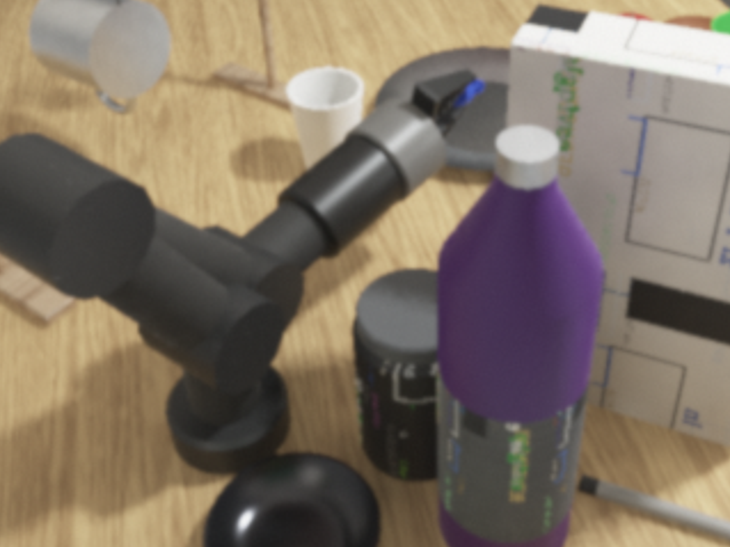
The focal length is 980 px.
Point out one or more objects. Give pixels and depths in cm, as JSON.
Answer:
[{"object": "jar", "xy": [399, 374], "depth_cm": 62.3}, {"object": "box", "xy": [683, 197], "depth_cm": 58.6}, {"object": "mug", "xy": [101, 42], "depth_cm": 84.8}]

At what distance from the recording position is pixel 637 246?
0.625 metres

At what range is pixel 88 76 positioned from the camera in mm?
861

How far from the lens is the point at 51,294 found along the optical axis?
0.844m

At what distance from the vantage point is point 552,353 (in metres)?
0.506

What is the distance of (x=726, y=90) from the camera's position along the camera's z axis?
1.728 feet

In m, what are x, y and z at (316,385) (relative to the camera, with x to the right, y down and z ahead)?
(-0.037, 0.085, 0.771)

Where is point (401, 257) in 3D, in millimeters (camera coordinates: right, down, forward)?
(33, -15, 872)

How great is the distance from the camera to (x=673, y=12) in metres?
1.173

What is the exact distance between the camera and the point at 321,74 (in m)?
0.940

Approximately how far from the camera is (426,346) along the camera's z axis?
612 millimetres
